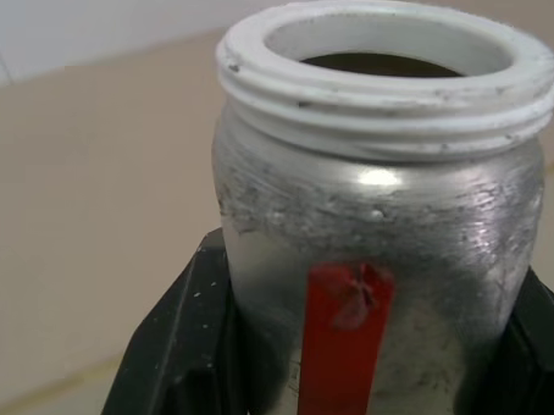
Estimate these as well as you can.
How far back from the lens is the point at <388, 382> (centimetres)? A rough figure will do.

6 centimetres

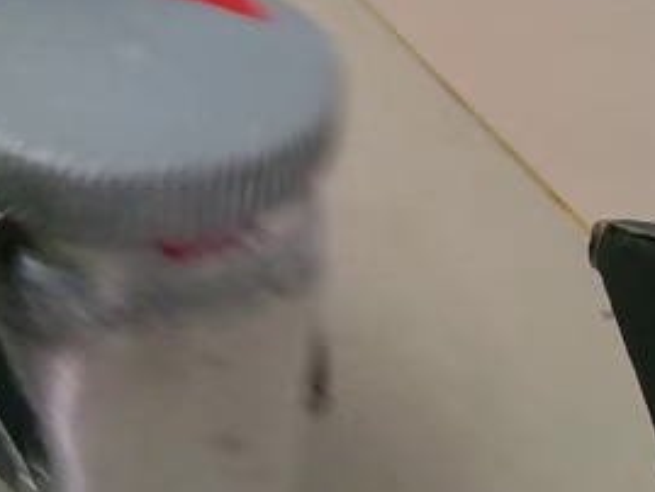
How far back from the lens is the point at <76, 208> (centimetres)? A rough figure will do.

10 centimetres

